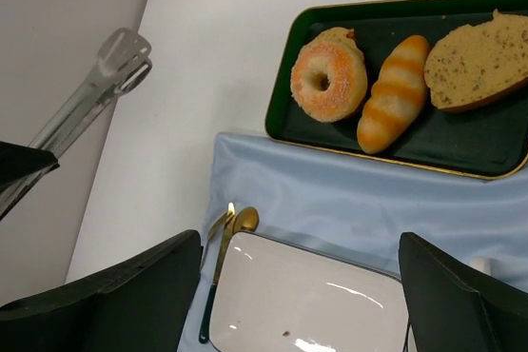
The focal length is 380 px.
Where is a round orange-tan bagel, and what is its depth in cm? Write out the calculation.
Position in the image: (328, 82)
Edge pixels: (292, 93), (362, 62)
Size in pixels = sqrt((362 - 292)^2 + (93 - 62)^2) = 77 px
Real size ≈ 8.6 cm
Depth = focal length * real size / size in pixels = 380 * 8.6 / 77 = 42.4 cm
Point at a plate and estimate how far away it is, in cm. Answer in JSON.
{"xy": [316, 322], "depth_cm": 41.2}
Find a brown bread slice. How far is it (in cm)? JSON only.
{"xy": [480, 63], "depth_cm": 34.6}
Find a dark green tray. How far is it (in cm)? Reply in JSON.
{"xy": [485, 142], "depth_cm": 35.7}
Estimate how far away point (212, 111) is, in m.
0.59
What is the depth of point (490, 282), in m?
0.09
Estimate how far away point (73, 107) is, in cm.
37.4
